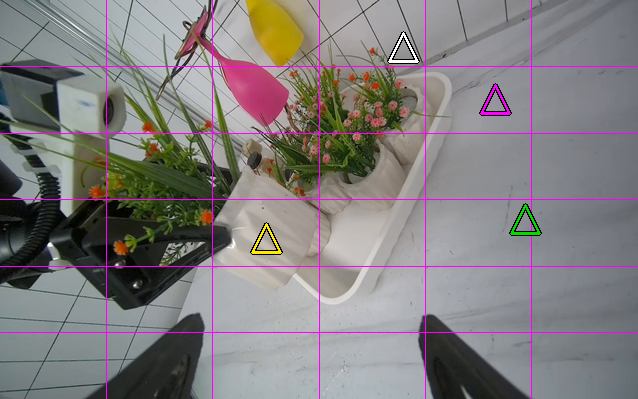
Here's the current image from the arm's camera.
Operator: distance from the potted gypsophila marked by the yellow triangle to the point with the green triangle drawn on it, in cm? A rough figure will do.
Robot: 29
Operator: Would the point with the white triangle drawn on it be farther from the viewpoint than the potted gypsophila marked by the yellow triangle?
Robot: Yes.
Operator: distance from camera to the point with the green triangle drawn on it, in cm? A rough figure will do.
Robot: 25
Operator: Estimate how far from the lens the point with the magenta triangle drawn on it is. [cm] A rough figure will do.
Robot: 33
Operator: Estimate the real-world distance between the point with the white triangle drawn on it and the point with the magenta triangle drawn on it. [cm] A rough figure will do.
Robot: 22
